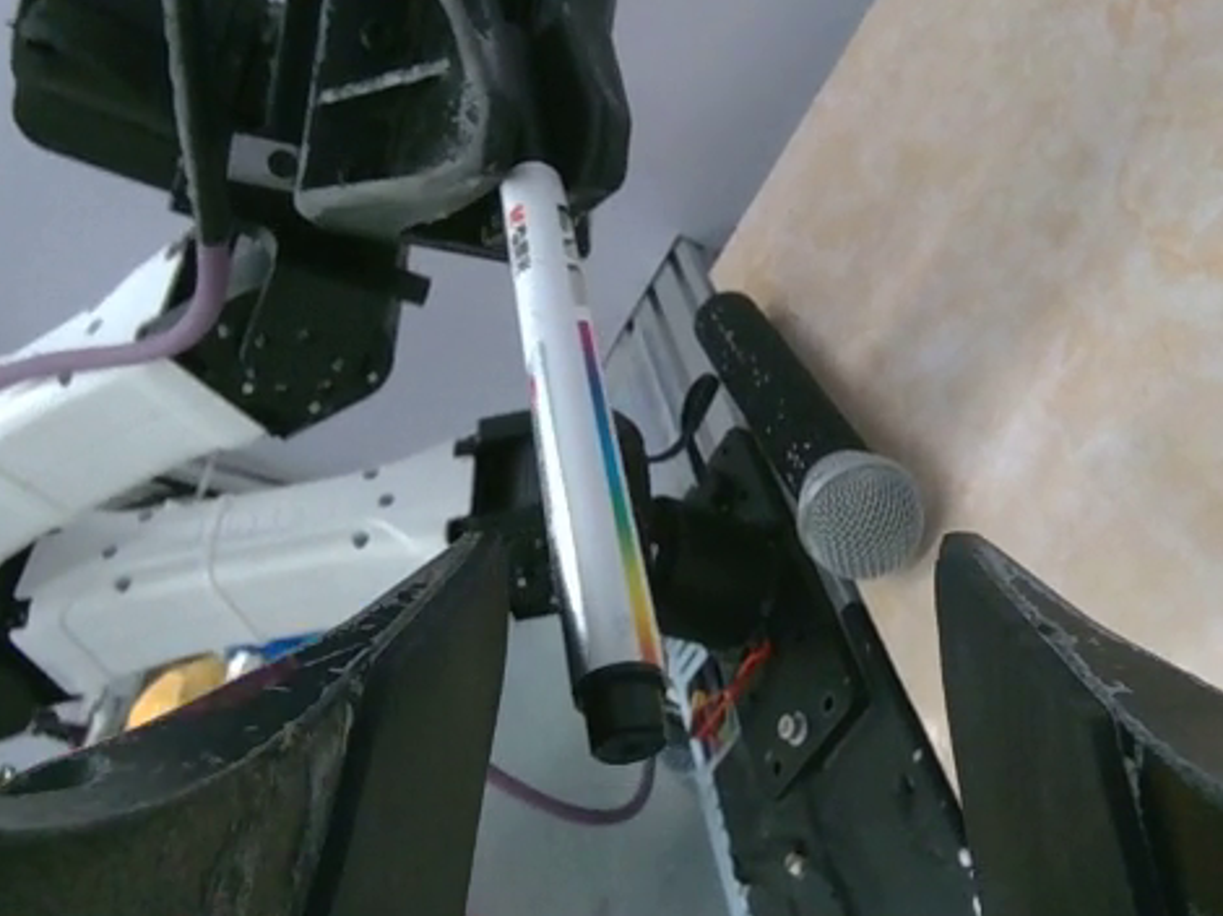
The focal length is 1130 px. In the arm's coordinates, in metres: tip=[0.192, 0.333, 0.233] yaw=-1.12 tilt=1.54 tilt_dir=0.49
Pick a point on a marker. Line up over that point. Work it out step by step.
Marker: at (612, 638)
Spot straight below the gripper: (725, 555)
Offset right in the image ≈ 0.004 m
Offset up in the image ≈ -0.019 m
Image right, in the arm's axes = (cos(yaw), sin(yaw)) = (cos(-1.12), sin(-1.12)) = (0.436, -0.900)
Image up, in the arm's axes = (-sin(yaw), cos(yaw)) = (0.900, 0.436)
Move = offset right · image right + offset up · image up = 0.004 · (0.436, -0.900) + (-0.019) · (0.900, 0.436) = (-0.015, -0.012) m
Goal = tip + move = (0.192, 0.333) + (-0.015, -0.012) = (0.177, 0.321) m
Length of the move = √((-0.015)² + (-0.012)²) = 0.019 m
Lined up already (within 0.02 m)? 0.019 < 0.02, so yes
